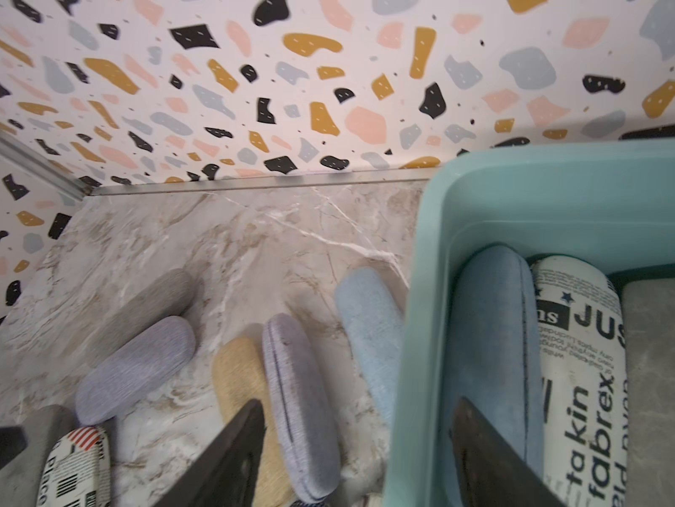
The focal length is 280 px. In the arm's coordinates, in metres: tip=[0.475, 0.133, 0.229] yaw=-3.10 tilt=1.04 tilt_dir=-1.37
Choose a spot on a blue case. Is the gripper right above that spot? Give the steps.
Blue case: at (494, 333)
Where the gripper would land: (419, 431)
Error right in the image ≈ 0.061 m
Error up in the image ≈ 0.045 m
Image right, in the arm's axes = (cos(yaw), sin(yaw)) = (cos(-3.10), sin(-3.10)) = (-0.999, -0.042)
Image up, in the arm's axes = (-sin(yaw), cos(yaw)) = (0.042, -0.999)
Move = error right · image right + error up · image up = 0.061 · (-0.999, -0.042) + 0.045 · (0.042, -0.999) = (-0.059, -0.048) m
Target = tip + move = (0.475, 0.133) + (-0.059, -0.048) = (0.416, 0.085) m
Distance to move = √((-0.059)² + (-0.048)²) = 0.076 m
Lined up (within 0.02 m)? 0.076 ≥ 0.02, so no
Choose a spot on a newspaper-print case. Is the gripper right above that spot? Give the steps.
Newspaper-print case: at (581, 351)
Where the gripper would land: (419, 431)
Error right in the image ≈ 0.112 m
Error up in the image ≈ 0.036 m
Image right, in the arm's axes = (cos(yaw), sin(yaw)) = (cos(-3.10), sin(-3.10)) = (-0.999, -0.042)
Image up, in the arm's axes = (-sin(yaw), cos(yaw)) = (0.042, -0.999)
Move = error right · image right + error up · image up = 0.112 · (-0.999, -0.042) + 0.036 · (0.042, -0.999) = (-0.110, -0.041) m
Target = tip + move = (0.475, 0.133) + (-0.110, -0.041) = (0.365, 0.092) m
Distance to move = √((-0.110)² + (-0.041)²) = 0.117 m
Lined up (within 0.02 m)? 0.117 ≥ 0.02, so no
